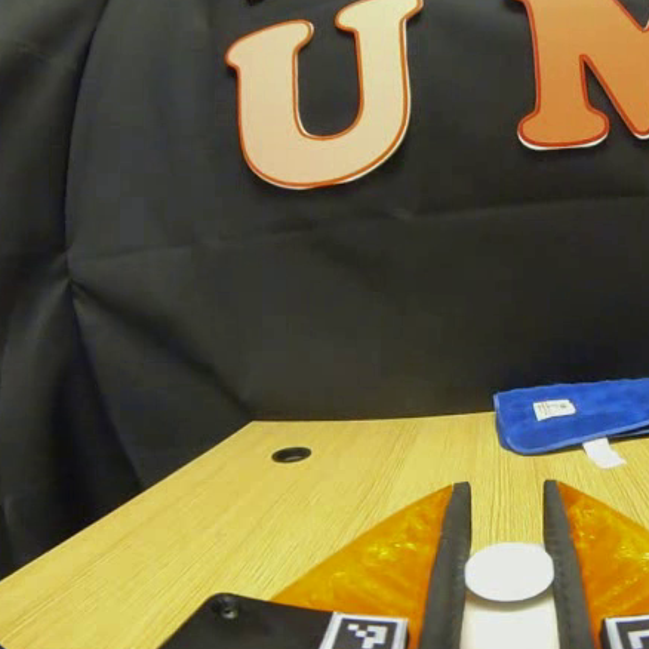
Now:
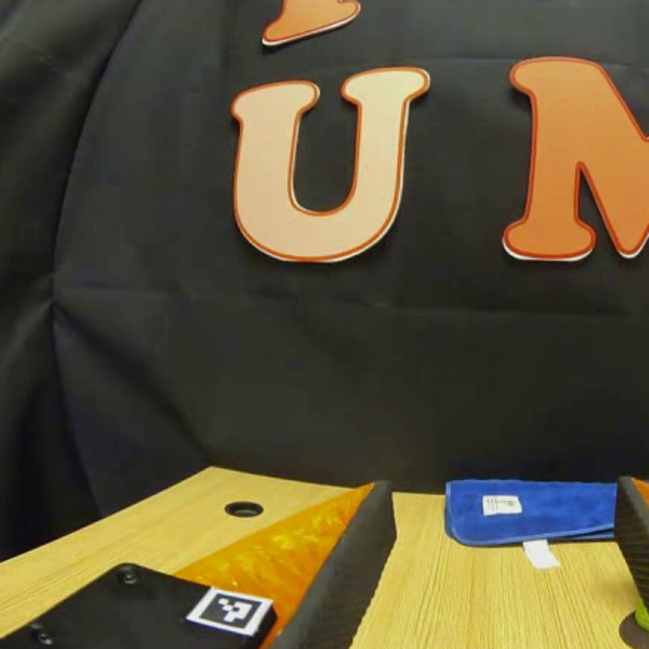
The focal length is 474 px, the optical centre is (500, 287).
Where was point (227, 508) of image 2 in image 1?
[274, 457]
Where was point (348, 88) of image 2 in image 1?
[342, 18]
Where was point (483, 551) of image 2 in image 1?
[544, 459]
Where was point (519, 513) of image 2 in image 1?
[573, 414]
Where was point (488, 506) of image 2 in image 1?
[540, 411]
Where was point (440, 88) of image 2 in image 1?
[434, 5]
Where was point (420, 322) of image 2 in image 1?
[447, 230]
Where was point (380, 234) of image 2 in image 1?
[394, 145]
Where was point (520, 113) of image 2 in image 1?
[516, 18]
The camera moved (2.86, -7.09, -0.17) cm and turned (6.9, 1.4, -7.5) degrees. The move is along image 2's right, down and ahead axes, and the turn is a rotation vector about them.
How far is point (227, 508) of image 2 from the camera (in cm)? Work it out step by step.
Match in image 1: (274, 457)
Lens distortion: too large to triangulate
Estimated depth ~ 49.5 cm
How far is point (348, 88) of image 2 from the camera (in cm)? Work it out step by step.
Match in image 1: (342, 18)
Lens distortion: too large to triangulate
Estimated depth ~ 59.1 cm
